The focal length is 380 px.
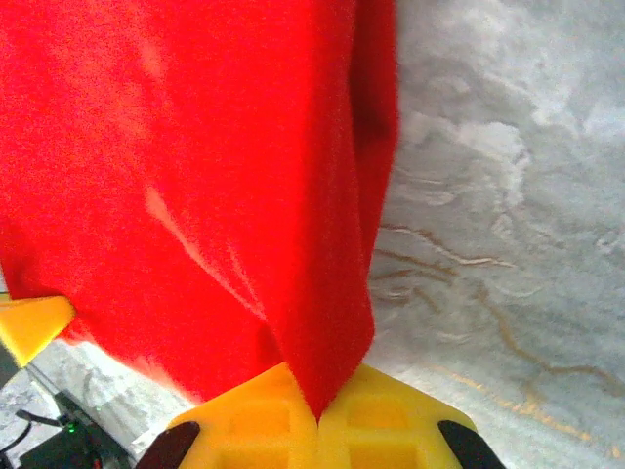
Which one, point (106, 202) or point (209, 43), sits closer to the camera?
point (209, 43)

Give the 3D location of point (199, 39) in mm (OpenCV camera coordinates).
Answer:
(-30, -51, 99)

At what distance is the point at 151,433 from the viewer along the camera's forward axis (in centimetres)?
29.1

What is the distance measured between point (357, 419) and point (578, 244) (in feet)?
0.173

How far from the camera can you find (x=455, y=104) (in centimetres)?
7.6

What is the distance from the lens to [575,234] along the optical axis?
2.77 inches

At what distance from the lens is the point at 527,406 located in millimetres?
88

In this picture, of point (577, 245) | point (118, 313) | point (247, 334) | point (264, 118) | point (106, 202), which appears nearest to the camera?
point (577, 245)

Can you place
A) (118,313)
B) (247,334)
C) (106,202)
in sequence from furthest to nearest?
1. (118,313)
2. (106,202)
3. (247,334)

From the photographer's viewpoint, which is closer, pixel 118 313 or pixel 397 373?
pixel 397 373

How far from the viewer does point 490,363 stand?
90 millimetres

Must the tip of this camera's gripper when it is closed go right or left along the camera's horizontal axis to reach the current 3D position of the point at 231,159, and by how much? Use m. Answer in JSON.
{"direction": "left", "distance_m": 0.024}

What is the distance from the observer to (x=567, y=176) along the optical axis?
68mm

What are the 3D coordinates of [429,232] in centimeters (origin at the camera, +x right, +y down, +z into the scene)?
(2.7, -0.1, 8.9)

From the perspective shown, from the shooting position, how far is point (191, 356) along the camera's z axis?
0.556 ft

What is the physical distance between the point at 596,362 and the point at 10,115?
239mm

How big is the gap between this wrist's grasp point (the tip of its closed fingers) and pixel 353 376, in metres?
0.016

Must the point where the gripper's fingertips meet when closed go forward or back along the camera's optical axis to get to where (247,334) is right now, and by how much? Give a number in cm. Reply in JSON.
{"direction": "forward", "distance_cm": 4.6}

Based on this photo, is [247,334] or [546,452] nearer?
[546,452]

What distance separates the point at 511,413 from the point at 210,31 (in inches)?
4.72

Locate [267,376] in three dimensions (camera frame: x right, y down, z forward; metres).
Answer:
(-0.010, 0.030, 0.081)

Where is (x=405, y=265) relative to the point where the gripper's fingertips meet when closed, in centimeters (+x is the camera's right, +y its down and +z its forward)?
(2.2, -2.8, 0.3)

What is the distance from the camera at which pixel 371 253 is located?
0.321 feet

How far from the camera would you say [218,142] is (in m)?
0.107

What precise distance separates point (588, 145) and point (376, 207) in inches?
1.67

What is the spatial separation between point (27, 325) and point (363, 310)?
0.215 metres

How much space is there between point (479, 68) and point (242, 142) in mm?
58
